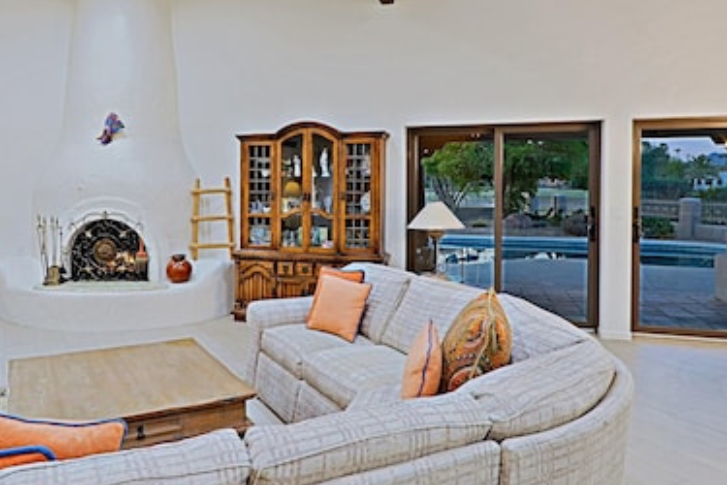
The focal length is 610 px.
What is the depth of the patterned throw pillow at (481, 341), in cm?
229.3
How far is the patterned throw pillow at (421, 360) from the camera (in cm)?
230.1
